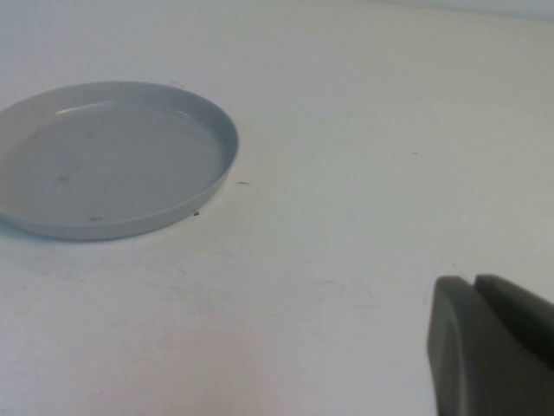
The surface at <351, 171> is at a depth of 44 centimeters.
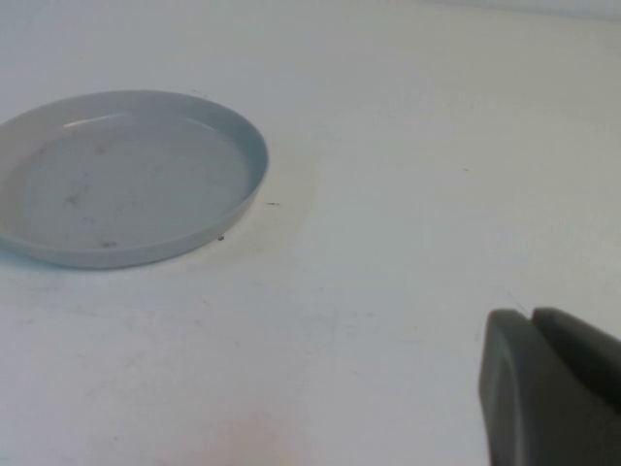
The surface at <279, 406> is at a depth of 29 centimeters.
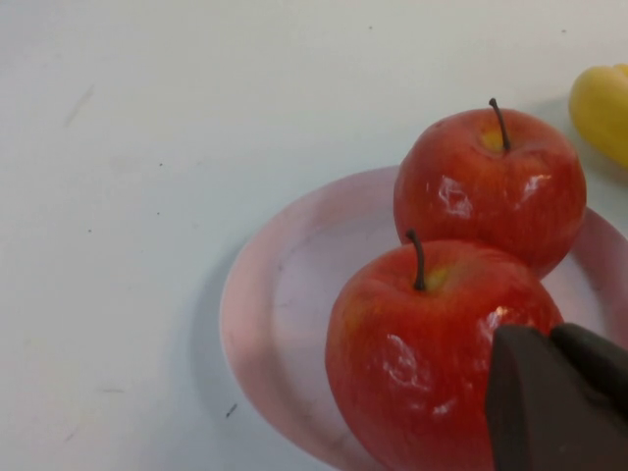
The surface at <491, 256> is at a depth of 20 centimeters.
